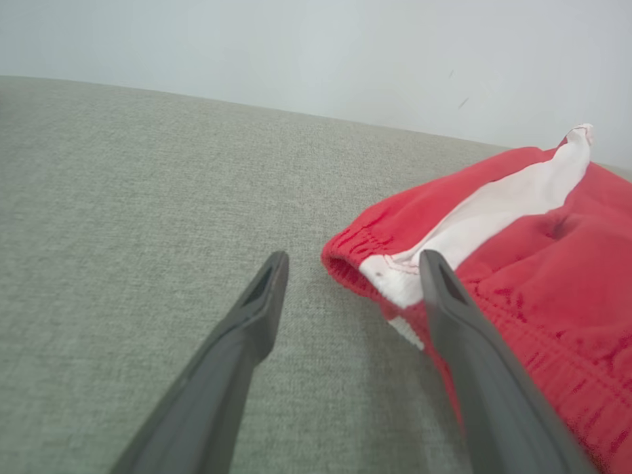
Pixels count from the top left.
Find the depth of pixel (14, 319). Report lengths in centimeters. Leave out the unit.
Answer:
12.1
Would you say pixel (341, 91) or pixel (288, 238) is farther from the camera?
Answer:
pixel (341, 91)
Which of these two is further from the camera: pixel (80, 247), pixel (494, 428)?
Answer:
pixel (80, 247)
Camera distance of pixel (266, 333) in centimeters? Leave out the unit.
Answer:
8.6
depth from camera for pixel (359, 201)
Report lengths in centimeters. Leave out the unit.
Answer:
19.6
How much distance lies between pixel (341, 91) and pixel (14, 319), point to point in centimeters? Leave out the unit.
Answer:
42.3
